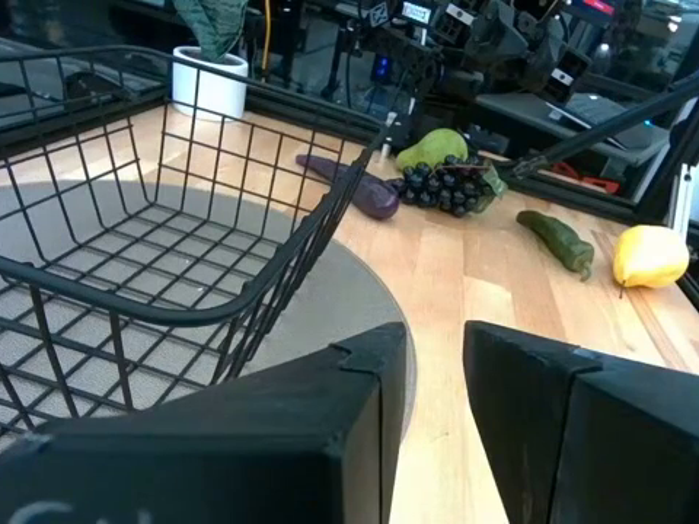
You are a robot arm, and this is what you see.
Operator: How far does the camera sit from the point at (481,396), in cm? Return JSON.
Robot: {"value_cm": 8.6}
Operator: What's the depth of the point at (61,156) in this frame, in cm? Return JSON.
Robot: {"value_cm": 48.1}
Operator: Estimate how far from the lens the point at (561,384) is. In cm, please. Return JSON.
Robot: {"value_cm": 5.9}
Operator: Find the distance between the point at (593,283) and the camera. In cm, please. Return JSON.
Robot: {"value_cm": 54.1}
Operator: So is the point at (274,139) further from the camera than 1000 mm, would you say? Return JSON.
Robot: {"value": false}
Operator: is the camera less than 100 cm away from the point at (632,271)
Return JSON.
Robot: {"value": true}
